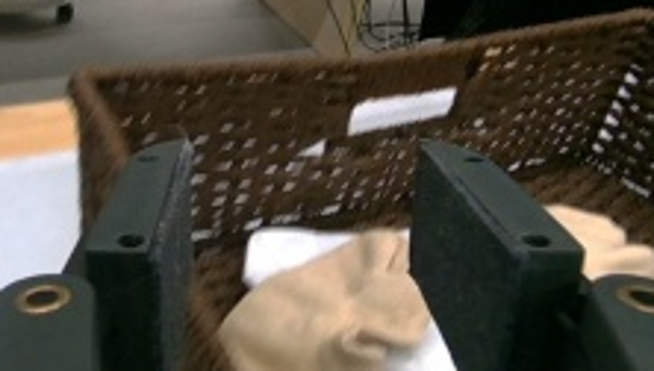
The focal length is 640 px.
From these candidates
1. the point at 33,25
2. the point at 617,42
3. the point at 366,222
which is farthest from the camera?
the point at 33,25

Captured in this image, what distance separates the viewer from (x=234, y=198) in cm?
34.7

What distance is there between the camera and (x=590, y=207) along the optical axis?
0.456 meters

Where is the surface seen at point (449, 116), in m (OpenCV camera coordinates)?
(0.073, -0.043, 0.404)

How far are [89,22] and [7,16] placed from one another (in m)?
0.251

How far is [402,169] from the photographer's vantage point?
1.318 feet

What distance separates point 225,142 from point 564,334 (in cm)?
26.0

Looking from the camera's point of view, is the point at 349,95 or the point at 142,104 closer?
the point at 142,104

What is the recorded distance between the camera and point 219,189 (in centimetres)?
33.8

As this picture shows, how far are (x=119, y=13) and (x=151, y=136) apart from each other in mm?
1853

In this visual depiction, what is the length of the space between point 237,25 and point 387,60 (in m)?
1.787

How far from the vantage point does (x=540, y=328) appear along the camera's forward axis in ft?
0.258

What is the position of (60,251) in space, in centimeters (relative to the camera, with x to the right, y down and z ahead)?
(-14.9, 3.8, 34.3)

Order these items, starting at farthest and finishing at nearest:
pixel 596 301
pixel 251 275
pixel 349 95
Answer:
1. pixel 349 95
2. pixel 251 275
3. pixel 596 301

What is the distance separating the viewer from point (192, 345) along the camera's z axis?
0.177 metres

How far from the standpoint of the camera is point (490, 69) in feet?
1.302

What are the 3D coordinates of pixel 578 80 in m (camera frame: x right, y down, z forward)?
(0.165, -0.070, 0.448)

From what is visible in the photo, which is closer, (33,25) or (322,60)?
(322,60)

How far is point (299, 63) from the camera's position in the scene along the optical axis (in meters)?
0.321

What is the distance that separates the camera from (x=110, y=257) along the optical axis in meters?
0.071

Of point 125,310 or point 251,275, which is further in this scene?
point 251,275

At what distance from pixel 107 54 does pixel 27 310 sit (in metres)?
1.840

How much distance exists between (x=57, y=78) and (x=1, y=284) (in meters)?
1.455
